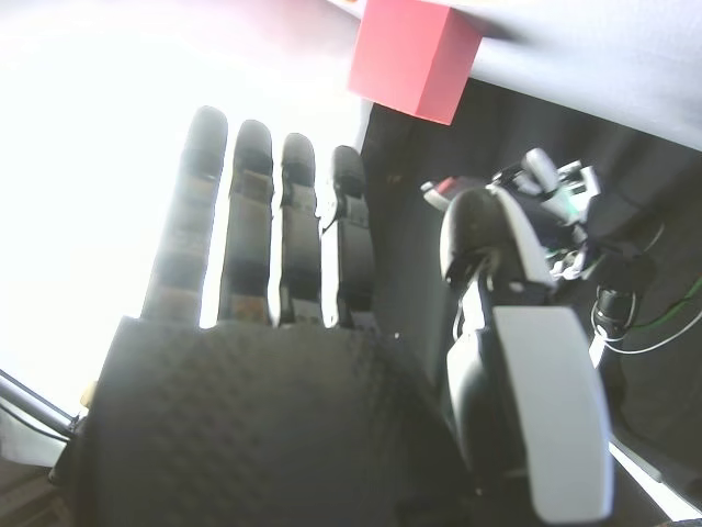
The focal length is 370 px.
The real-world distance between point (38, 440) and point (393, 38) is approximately 654mm.
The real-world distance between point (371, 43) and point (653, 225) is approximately 818mm.
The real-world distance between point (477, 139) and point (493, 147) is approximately 44mm.
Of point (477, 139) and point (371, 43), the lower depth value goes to point (371, 43).
